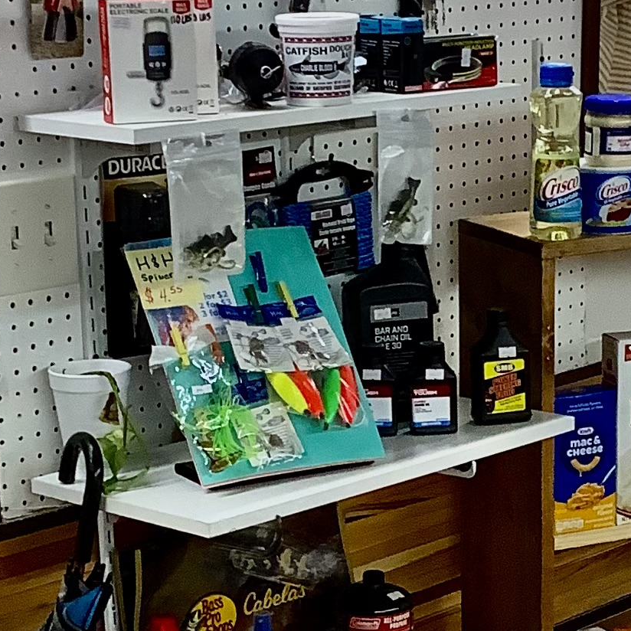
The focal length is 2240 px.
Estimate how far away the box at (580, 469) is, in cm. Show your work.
Endpoints: (585, 387), (584, 530)
Physical span: about 18.4 cm
Apparent span = sqrt((585 - 584)^2 + (530 - 387)^2) = 143 px
Distance = focal length * physical span / apparent span = 2240 * 18.4 / 143 = 288.2 cm
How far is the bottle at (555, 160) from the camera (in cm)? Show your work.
Endpoints: (555, 62), (555, 239)
Physical span: about 21.9 cm
Apparent span = 239 - 62 = 177 px
Distance = focal length * physical span / apparent span = 2240 * 21.9 / 177 = 277.2 cm
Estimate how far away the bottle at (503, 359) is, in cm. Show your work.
Endpoints: (495, 307), (498, 423)
Physical span: about 14.4 cm
Apparent span = sqrt((498 - 495)^2 + (423 - 307)^2) = 116 px
Distance = focal length * physical span / apparent span = 2240 * 14.4 / 116 = 278.1 cm
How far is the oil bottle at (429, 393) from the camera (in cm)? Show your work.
Endpoints: (431, 339), (432, 434)
Physical span: about 11.4 cm
Apparent span = sqrt((432 - 431)^2 + (434 - 339)^2) = 95 px
Distance = focal length * physical span / apparent span = 2240 * 11.4 / 95 = 268.8 cm
